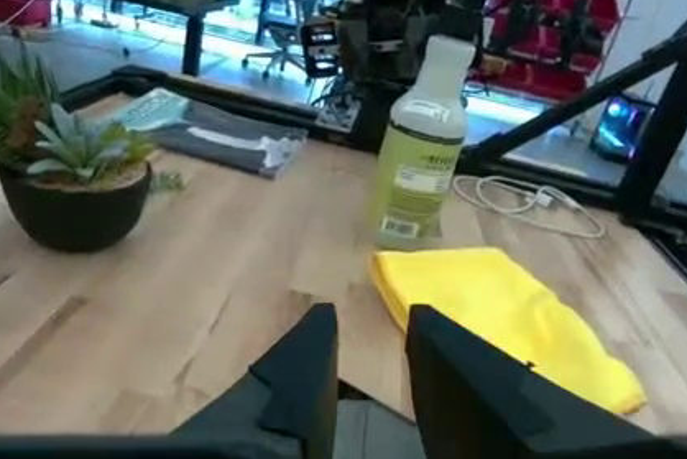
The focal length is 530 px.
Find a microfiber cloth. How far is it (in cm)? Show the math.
Location: (467, 282)
Edges: (374, 259), (603, 349)
Size in the image = sqrt((603 - 374)^2 + (349 - 259)^2) = 246 px
Real size: about 19.4 cm
Distance = focal length * real size / size in the image = 530 * 19.4 / 246 = 41.8 cm
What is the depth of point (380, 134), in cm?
79.0
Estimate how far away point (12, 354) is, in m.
0.317
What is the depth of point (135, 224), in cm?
47.4
